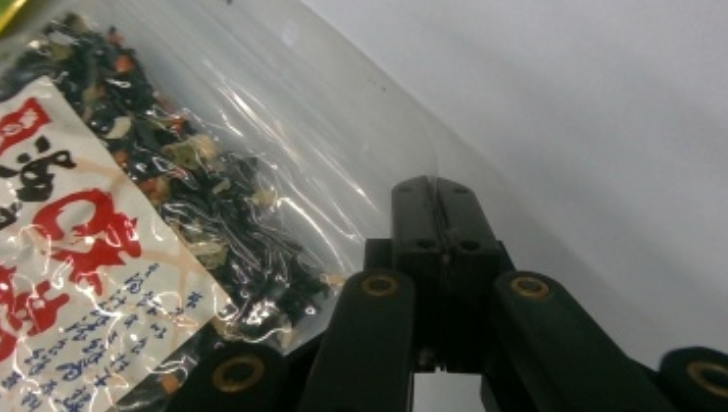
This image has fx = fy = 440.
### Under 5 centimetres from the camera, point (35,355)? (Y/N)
N

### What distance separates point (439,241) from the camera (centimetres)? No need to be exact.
8

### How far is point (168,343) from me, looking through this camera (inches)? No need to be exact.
5

